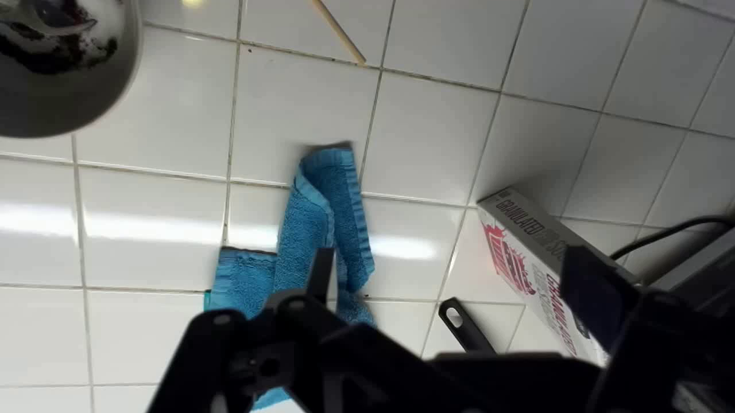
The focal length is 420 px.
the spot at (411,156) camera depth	0.376 m
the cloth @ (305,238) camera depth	0.364 m
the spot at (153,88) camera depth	0.314 m
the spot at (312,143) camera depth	0.353 m
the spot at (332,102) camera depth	0.343 m
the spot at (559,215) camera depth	0.435 m
